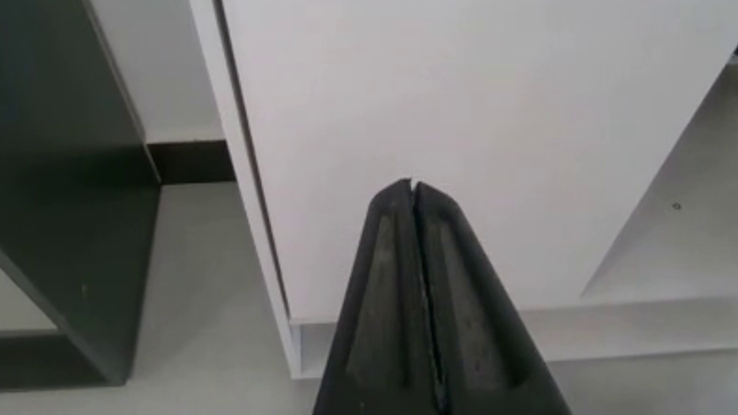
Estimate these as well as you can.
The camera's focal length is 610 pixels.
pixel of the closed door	(516, 53)
